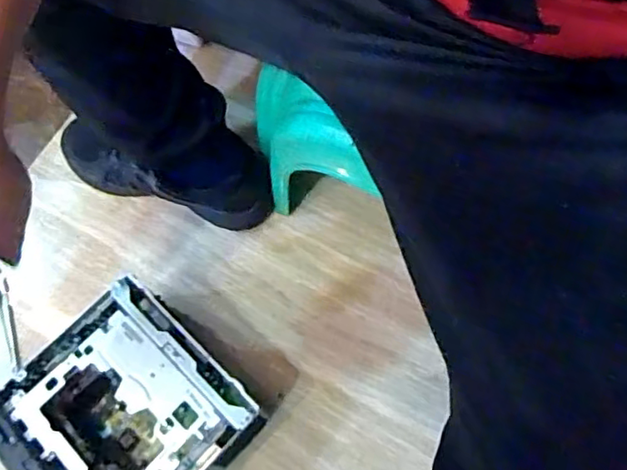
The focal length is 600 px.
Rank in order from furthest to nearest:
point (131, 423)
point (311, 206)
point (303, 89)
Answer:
point (311, 206) > point (131, 423) > point (303, 89)

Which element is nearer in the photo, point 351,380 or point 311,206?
point 351,380

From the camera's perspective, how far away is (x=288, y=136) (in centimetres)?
55.3

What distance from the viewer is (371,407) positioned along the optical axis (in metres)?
0.629

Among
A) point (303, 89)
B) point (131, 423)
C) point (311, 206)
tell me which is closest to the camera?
point (303, 89)

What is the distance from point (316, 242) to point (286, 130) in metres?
0.174

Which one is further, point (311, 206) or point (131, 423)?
point (311, 206)

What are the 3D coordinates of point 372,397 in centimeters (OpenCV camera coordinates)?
(6.0, 16.2, 63.1)

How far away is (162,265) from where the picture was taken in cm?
68.2

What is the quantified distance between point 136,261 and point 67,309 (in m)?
0.089

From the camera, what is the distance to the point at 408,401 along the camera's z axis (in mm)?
626

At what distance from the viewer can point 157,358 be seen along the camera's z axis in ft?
1.785

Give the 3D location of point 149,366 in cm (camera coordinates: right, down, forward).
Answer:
(-14.6, 11.4, 54.1)

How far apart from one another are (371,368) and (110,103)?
14.53 inches

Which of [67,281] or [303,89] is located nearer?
[303,89]

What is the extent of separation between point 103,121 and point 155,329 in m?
0.198

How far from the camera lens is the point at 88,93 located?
0.514 metres

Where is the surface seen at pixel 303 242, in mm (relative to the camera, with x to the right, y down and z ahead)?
(-12, 6, 686)

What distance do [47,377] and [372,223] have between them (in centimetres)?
37.2

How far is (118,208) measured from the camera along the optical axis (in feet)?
2.326

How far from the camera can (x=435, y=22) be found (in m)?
0.303

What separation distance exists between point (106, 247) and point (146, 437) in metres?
0.215

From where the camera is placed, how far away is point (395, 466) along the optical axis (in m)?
0.612
